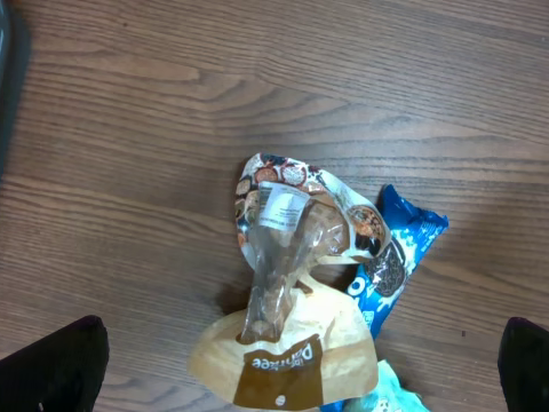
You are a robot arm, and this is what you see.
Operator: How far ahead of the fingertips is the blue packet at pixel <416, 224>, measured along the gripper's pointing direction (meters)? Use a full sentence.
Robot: Projected onto the approach axis, the distance from the fingertips to the blue packet at pixel <416, 224> comes to 0.192 meters.
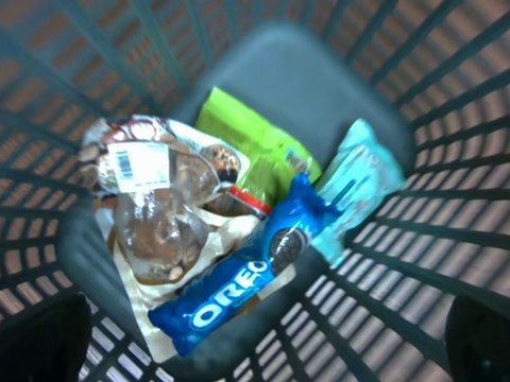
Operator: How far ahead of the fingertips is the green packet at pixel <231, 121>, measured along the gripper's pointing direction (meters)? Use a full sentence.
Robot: Projected onto the approach axis, the distance from the fingertips to the green packet at pixel <231, 121> comes to 0.271 meters.
